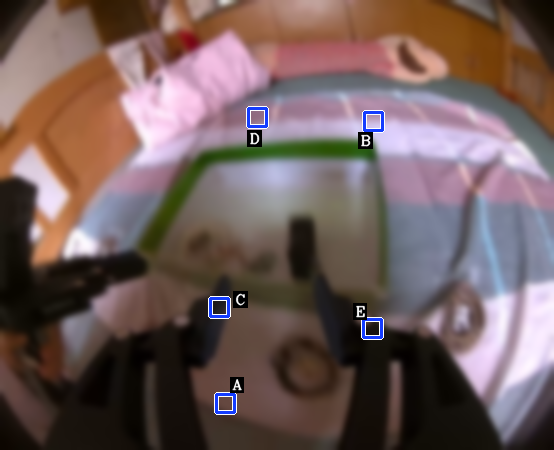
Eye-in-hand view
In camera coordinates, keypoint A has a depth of 0.159 meters.
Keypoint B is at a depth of 0.406 meters.
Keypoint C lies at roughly 0.089 meters from the camera.
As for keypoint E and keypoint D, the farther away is keypoint D.
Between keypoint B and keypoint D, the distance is 0.311 meters.
